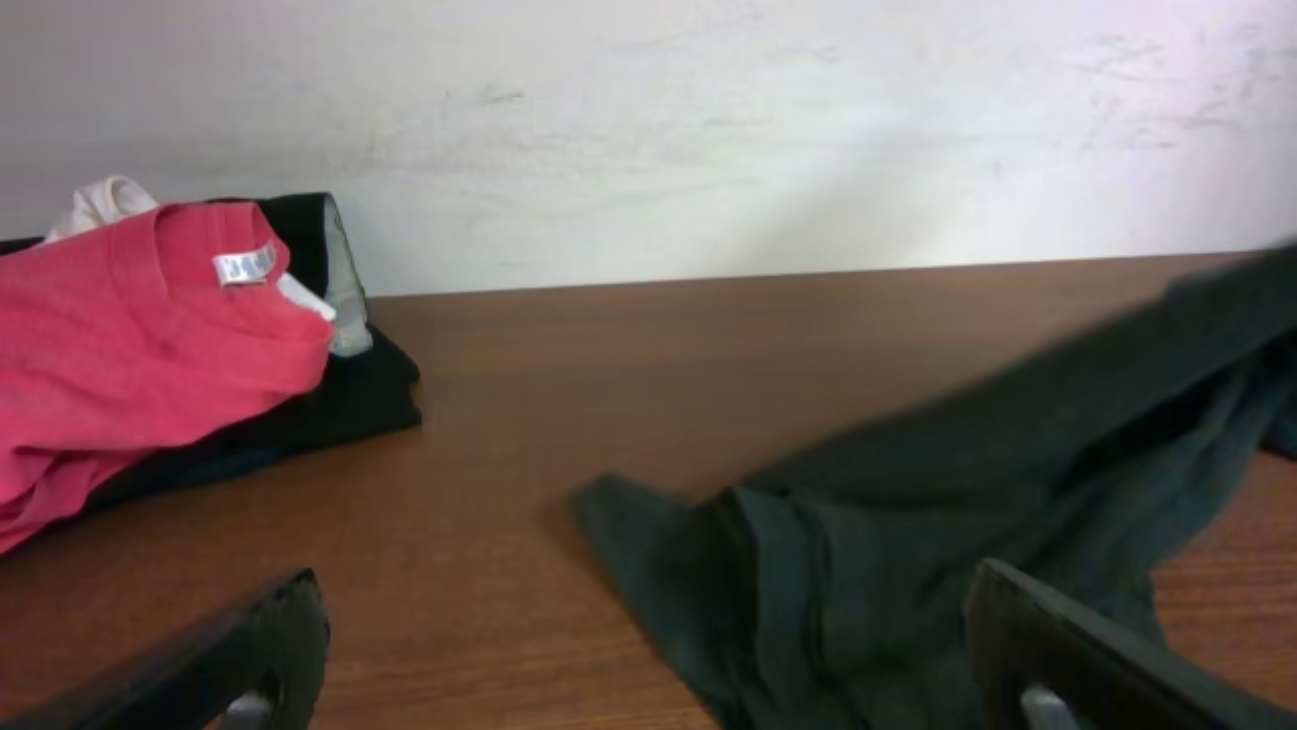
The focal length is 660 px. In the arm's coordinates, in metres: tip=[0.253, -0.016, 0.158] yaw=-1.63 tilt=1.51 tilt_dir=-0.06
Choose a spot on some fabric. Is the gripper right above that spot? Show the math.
Fabric: at (150, 353)
Spot straight below the gripper: below the image
Gap right in the image ≈ -0.262 m
Gap up in the image ≈ 0.235 m
Image right, in the arm's axes = (cos(yaw), sin(yaw)) = (cos(-1.63), sin(-1.63)) = (-0.059, -0.998)
Image up, in the arm's axes = (-sin(yaw), cos(yaw)) = (0.998, -0.059)
Move = gap right · image right + gap up · image up = -0.262 · (-0.059, -0.998) + 0.235 · (0.998, -0.059) = (0.250, 0.248) m
Target = tip + move = (0.253, -0.016) + (0.250, 0.248) = (0.503, 0.232) m
Length of the move = √(0.250² + 0.248²) = 0.352 m
Lined up (within 0.02 m)? 0.352 ≥ 0.02, so no
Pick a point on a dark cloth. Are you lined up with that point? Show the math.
Dark cloth: at (1060, 473)
Spot straight below the gripper: below the image
Gap right in the image ≈ 0.240 m
Gap up in the image ≈ 0.236 m
Image right, in the arm's axes = (cos(yaw), sin(yaw)) = (cos(-1.63), sin(-1.63)) = (-0.059, -0.998)
Image up, in the arm's axes = (-sin(yaw), cos(yaw)) = (0.998, -0.059)
Move = gap right · image right + gap up · image up = 0.240 · (-0.059, -0.998) + 0.236 · (0.998, -0.059) = (0.221, -0.253) m
Target = tip + move = (0.253, -0.016) + (0.221, -0.253) = (0.474, -0.269) m
Length of the move = √(0.221² + (-0.253)²) = 0.336 m
Lined up (within 0.02 m)? 0.336 ≥ 0.02, so no
